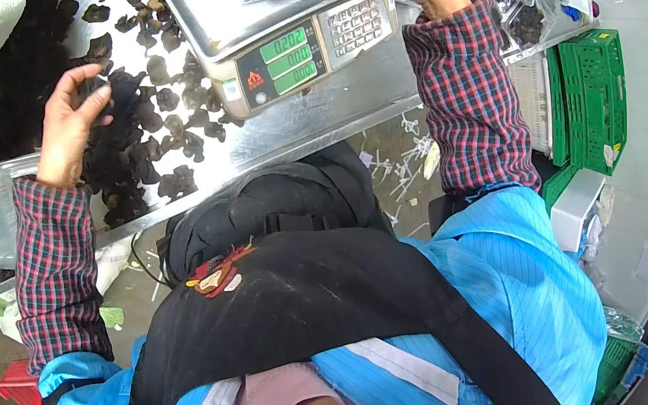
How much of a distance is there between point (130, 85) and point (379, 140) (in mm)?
1251

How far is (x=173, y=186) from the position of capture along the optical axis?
442 millimetres

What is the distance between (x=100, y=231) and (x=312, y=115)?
418mm

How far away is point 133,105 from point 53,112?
0.588ft

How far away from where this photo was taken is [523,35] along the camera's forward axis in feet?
1.99

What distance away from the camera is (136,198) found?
430 millimetres

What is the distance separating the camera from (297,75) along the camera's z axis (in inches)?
17.45

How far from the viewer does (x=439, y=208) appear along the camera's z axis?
1.057 feet

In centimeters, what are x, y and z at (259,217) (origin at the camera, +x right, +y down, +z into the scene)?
(-7.3, 1.7, 34.9)

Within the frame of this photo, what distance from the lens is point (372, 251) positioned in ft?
0.74

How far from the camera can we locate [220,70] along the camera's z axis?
0.37 m

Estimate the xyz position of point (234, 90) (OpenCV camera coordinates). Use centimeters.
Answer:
(-12.1, -15.5, 39.5)

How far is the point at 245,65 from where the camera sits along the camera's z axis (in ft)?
1.24

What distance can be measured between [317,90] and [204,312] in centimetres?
41.6

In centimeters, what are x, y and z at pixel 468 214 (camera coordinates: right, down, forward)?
(12.8, 1.3, 25.0)

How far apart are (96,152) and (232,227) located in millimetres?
251

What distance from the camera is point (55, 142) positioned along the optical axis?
0.696 feet

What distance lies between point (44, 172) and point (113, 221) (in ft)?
0.80
